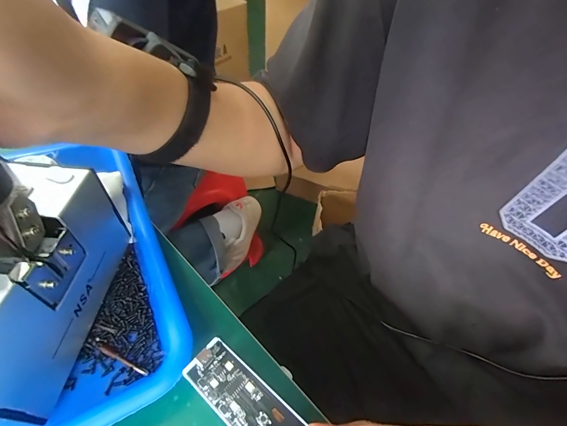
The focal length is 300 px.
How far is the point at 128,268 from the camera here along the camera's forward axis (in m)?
0.229

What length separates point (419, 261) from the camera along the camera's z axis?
261 millimetres

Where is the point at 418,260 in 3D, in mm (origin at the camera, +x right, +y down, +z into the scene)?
(119, 42, 262)

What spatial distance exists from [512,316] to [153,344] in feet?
0.915

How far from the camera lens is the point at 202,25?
0.507m

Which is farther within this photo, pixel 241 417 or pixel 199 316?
pixel 199 316

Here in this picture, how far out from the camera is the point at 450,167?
0.228 meters

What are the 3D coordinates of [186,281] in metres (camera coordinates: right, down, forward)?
(-0.076, 0.053, 0.232)

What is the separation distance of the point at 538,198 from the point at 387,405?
0.779 ft

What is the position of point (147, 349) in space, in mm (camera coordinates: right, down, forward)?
(-90, 90, 196)

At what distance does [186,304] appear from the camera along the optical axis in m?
0.217

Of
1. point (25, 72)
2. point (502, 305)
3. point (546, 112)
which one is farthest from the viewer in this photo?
point (502, 305)

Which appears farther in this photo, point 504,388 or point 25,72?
point 504,388

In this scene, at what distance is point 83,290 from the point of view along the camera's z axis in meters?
0.185

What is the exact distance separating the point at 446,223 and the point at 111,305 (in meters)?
0.269

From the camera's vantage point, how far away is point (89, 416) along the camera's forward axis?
6.05 inches

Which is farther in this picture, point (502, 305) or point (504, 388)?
point (504, 388)

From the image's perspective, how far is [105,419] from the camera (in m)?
0.152

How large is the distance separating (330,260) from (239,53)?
215.4 centimetres

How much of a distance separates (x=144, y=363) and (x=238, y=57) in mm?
2351

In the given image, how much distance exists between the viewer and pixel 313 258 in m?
0.431

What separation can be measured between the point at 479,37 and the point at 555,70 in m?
0.044

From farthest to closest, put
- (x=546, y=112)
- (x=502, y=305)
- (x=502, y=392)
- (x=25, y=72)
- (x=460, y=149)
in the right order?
(x=502, y=392) > (x=502, y=305) > (x=460, y=149) > (x=546, y=112) > (x=25, y=72)
